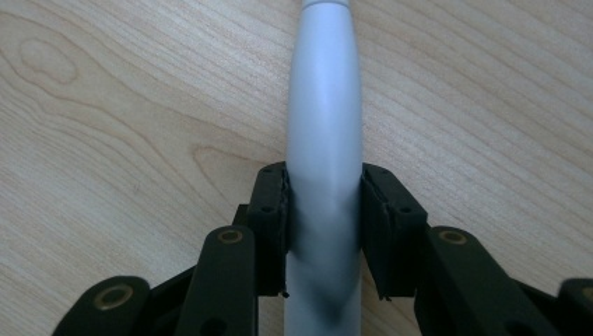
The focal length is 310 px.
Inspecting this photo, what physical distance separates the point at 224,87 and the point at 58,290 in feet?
0.332

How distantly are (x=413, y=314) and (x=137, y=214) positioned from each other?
4.31 inches

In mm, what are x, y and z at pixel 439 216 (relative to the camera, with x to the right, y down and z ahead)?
(52, 18, 110)

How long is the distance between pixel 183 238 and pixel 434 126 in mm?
101

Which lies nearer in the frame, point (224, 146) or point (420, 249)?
point (420, 249)

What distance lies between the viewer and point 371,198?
0.263 feet

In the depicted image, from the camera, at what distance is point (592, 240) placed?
108 millimetres

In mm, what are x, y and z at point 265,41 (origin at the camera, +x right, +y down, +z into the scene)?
(-11, -47, 112)

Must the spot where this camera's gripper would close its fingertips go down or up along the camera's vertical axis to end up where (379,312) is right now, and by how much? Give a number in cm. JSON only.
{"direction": "down", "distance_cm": 4.7}

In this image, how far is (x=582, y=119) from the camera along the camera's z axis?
4.22 inches

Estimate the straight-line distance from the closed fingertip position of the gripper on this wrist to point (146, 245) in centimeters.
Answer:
7.0

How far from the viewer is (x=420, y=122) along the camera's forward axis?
110 mm

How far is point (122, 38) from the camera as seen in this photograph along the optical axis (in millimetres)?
114

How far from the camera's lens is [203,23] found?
0.113 meters

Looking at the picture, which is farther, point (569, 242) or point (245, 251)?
point (569, 242)

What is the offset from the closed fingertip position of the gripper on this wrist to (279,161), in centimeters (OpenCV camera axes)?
(-1.5, -0.9, 0.0)

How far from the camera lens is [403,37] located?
0.359ft

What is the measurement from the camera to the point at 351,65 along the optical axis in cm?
8.4

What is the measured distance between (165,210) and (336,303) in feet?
0.234

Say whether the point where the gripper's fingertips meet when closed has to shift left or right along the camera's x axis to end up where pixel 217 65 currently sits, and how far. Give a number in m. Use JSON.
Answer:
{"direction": "left", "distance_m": 0.038}

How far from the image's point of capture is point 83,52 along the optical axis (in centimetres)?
11.5

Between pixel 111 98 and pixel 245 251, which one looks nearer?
pixel 245 251

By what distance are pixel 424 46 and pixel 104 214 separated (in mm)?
135

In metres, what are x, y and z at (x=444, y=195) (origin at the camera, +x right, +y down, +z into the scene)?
(0.054, 0.010, 0.110)
